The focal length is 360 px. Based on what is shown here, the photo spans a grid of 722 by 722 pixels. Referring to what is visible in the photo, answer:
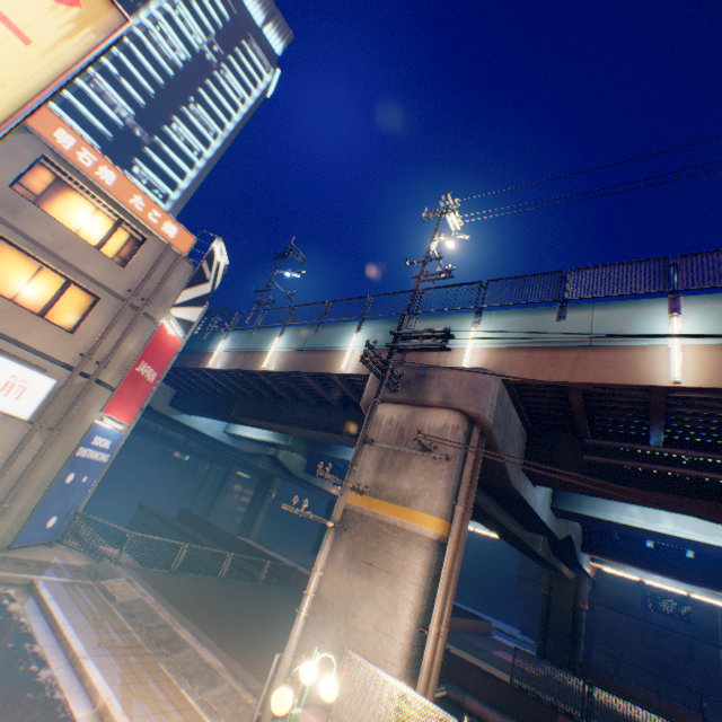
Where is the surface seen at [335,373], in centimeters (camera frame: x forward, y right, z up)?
(1468, -103, -53)

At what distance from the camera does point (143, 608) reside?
34.8ft

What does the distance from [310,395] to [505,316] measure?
10766 mm

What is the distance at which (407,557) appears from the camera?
8.64 meters

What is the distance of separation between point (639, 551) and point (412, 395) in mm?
21566

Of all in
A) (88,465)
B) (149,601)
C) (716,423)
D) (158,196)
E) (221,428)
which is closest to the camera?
(716,423)

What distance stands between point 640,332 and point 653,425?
2666 mm

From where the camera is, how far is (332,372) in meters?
14.7

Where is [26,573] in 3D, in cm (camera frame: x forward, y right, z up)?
(1041, -964, -613)

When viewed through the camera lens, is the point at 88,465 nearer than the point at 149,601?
No

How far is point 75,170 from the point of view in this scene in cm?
1239

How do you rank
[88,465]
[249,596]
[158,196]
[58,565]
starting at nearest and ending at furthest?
[58,565], [88,465], [249,596], [158,196]

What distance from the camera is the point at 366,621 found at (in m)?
8.40

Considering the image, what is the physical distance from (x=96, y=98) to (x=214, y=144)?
12709 millimetres

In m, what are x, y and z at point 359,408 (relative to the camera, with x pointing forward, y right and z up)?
(17.55, -0.08, -2.33)

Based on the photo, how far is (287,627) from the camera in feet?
44.5

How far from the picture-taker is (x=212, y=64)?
45750 millimetres

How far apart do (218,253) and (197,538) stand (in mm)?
20191

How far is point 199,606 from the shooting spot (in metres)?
12.4

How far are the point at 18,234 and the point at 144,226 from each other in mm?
3852

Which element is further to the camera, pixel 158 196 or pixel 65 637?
pixel 158 196

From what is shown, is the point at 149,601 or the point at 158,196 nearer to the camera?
the point at 149,601

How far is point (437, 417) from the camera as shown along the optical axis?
1014 cm
